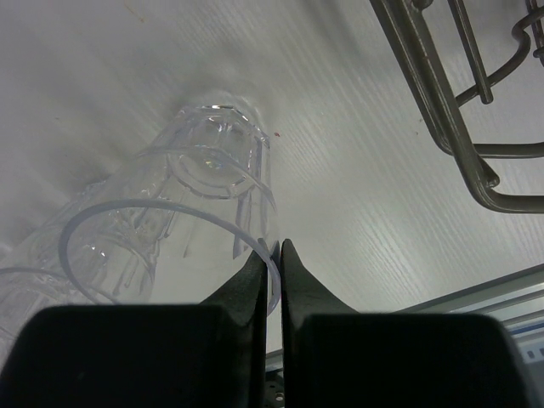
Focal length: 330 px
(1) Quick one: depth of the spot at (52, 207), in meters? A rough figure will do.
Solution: The spot at (52, 207) sits 0.25 m from the camera.
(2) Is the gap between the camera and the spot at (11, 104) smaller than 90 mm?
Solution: Nope.
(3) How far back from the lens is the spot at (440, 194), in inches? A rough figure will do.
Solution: The spot at (440, 194) is at a depth of 9 in.
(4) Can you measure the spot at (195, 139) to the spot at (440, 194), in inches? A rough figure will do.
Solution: The spot at (195, 139) and the spot at (440, 194) sit about 6 in from each other.
